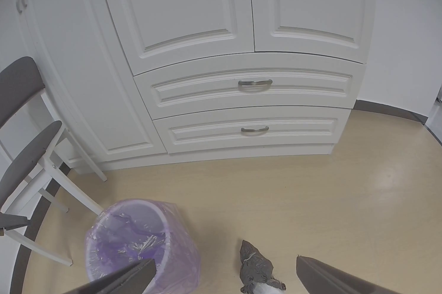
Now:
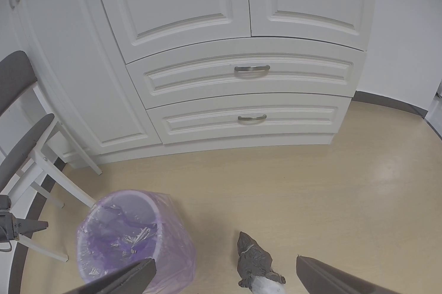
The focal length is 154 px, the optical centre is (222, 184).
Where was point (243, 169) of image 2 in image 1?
[246, 179]
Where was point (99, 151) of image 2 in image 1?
[105, 158]
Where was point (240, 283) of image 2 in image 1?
[242, 289]
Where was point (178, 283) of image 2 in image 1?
[184, 288]
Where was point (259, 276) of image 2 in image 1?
[260, 283]
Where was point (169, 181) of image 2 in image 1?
[173, 189]
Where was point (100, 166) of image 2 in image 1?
[105, 173]
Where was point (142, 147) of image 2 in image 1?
[147, 155]
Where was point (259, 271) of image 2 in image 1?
[261, 278]
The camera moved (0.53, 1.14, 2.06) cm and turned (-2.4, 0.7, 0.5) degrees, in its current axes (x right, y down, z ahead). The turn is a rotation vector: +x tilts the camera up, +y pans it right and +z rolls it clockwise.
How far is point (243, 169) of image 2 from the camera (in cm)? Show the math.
Match in image 1: (246, 179)
Lens distortion: small
With the camera's turn undone = (246, 179) rotated by (2.4, -0.7, -0.5) degrees = (244, 172)
Disparity in y = 172 − 169 = 3 px, too small to triangulate
Depth ≈ 62.8 cm
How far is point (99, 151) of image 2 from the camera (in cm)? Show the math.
Match in image 1: (105, 158)
Lens distortion: too large to triangulate
Depth ≈ 68.6 cm
